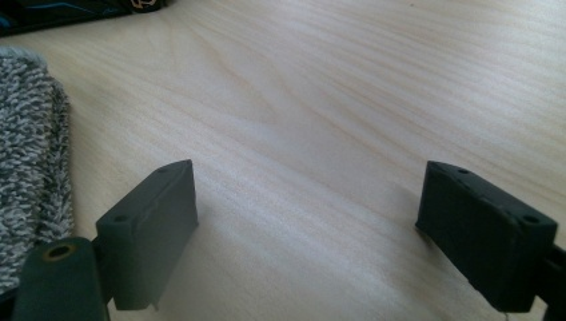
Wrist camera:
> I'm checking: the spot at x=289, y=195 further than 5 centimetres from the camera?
yes
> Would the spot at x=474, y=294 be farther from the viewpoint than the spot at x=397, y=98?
no
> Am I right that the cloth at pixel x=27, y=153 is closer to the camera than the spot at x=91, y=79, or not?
yes
